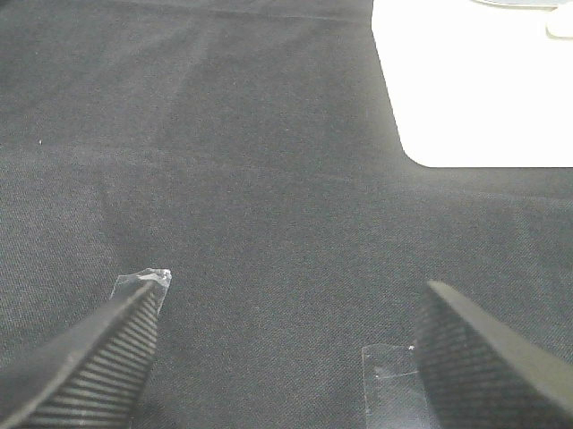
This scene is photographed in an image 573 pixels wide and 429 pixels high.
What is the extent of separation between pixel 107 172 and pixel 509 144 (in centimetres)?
42.5

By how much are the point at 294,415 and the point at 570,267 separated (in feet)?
0.913

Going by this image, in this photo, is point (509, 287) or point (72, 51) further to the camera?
point (72, 51)

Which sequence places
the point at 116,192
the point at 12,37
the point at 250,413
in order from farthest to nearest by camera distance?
1. the point at 12,37
2. the point at 116,192
3. the point at 250,413

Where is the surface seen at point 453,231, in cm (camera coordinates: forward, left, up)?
(42.9, -15.9, -3.1)

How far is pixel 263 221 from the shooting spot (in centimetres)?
43.1

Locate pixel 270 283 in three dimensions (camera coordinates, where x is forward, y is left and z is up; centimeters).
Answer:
(38.9, 1.4, -7.4)

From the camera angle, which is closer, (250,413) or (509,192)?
(250,413)

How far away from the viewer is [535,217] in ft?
1.449

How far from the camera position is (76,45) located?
0.606 m

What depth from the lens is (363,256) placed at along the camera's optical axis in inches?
16.10

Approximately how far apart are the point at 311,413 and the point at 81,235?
254 millimetres

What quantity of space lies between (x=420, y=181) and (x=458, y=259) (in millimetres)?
97

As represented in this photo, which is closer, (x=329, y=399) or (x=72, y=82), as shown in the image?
(x=329, y=399)

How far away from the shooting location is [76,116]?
0.515 metres

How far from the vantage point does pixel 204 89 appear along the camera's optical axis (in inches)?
21.91

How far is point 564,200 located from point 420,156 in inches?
5.76

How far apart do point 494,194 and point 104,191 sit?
39.3cm

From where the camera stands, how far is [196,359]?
34.6 cm

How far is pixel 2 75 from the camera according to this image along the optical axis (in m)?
0.560

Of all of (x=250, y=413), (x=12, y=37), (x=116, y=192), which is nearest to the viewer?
(x=250, y=413)

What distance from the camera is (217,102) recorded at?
54.1 centimetres

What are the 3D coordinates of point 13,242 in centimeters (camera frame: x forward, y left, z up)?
(40.5, 24.4, -3.9)
